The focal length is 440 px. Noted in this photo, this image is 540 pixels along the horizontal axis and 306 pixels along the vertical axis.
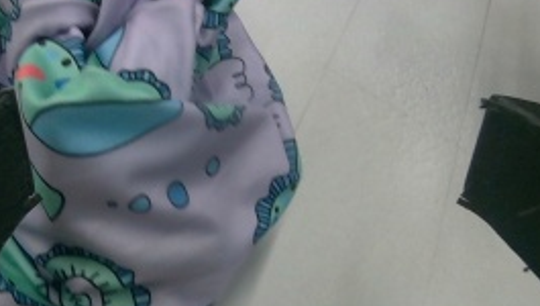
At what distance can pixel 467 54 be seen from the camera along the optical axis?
32.5 centimetres

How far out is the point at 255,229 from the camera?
151 mm

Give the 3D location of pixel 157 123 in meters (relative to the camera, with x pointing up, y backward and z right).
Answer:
(0.008, -0.111, -0.029)

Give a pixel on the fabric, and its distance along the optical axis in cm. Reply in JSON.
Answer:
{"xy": [133, 139], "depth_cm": 11.0}

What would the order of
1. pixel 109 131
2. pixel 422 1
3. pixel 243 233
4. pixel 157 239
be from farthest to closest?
pixel 422 1, pixel 243 233, pixel 157 239, pixel 109 131

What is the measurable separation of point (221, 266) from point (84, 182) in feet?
0.179

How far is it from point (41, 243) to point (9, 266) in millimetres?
11

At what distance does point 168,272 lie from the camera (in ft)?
0.430

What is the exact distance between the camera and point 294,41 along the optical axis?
0.271 meters

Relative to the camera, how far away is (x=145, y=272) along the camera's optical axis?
127mm

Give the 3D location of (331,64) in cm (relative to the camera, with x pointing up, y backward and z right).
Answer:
(5.4, -27.3, 3.6)

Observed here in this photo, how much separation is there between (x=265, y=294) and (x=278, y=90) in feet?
0.292

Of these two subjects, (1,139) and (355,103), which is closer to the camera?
(1,139)

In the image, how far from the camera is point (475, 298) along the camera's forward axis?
234 millimetres

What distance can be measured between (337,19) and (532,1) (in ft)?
0.648

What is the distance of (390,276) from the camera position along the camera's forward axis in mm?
222

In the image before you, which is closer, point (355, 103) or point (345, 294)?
point (345, 294)

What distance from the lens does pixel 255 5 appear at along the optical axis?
0.274 meters
